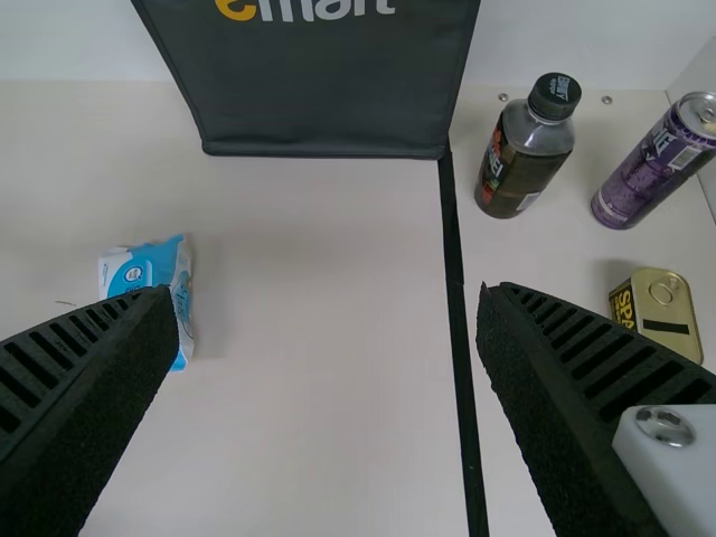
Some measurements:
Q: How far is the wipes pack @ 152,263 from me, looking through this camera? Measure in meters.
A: 0.422 m
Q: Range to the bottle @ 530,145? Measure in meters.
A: 0.398 m
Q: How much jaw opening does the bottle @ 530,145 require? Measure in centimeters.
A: 7.2 cm
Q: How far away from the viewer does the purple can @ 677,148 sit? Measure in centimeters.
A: 38.7 cm
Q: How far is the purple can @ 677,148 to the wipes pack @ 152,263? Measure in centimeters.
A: 49.4 cm
